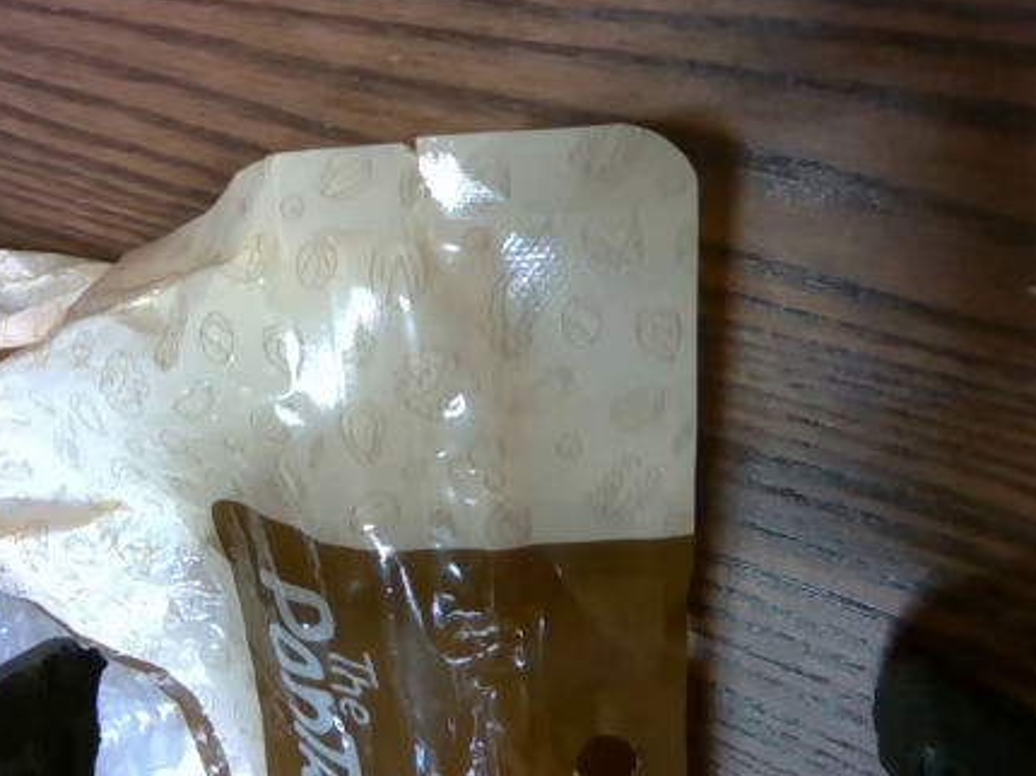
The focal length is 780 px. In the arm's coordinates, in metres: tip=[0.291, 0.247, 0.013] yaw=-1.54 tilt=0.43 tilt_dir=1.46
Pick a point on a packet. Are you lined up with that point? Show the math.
Packet: at (316, 456)
Where the gripper would land: (504, 683)
Error right in the image ≈ -0.018 m
Error up in the image ≈ 0.030 m
Image right, in the arm's axes = (cos(yaw), sin(yaw)) = (cos(-1.54), sin(-1.54)) = (0.031, -1.000)
Image up, in the arm's axes = (-sin(yaw), cos(yaw)) = (1.000, 0.031)
Move = error right × image right + error up × image up = -0.018 × (0.031, -1.000) + 0.030 × (1.000, 0.031) = (0.029, 0.019) m
New position = tip + move = (0.291, 0.247) + (0.029, 0.019) = (0.320, 0.266) m
Length of the move = √(0.029² + 0.019²) = 0.035 m
Lined up (within 0.02 m)? 0.035 ≥ 0.02, so no
